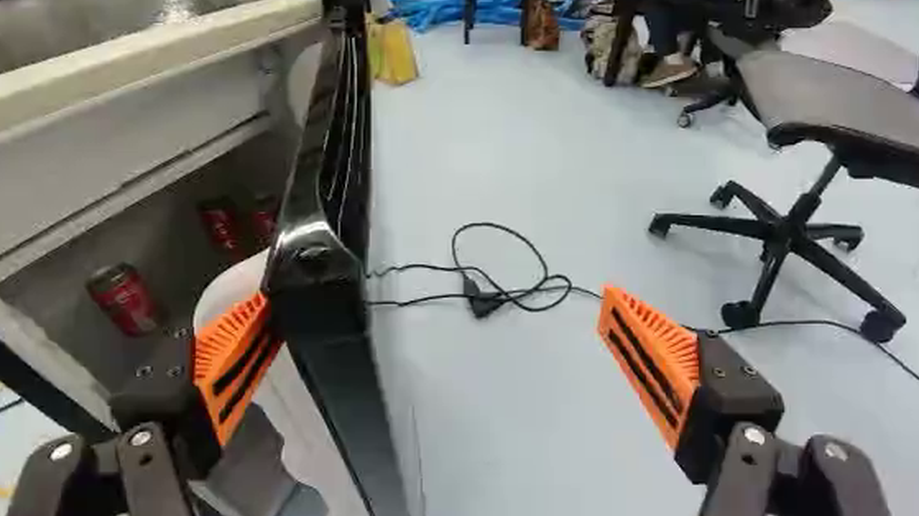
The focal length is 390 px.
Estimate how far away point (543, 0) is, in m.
2.785
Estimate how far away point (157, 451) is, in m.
0.099
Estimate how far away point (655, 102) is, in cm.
219.4
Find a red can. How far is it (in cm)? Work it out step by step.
Pixel: (117, 286)
Edges: (104, 269), (147, 334)
Apparent size = sqrt((147 - 104)^2 + (334 - 269)^2) = 78 px
Physical size ≈ 11.1 cm
Depth = focal length * physical size / apparent size = 390 * 11.1 / 78 = 55.5 cm
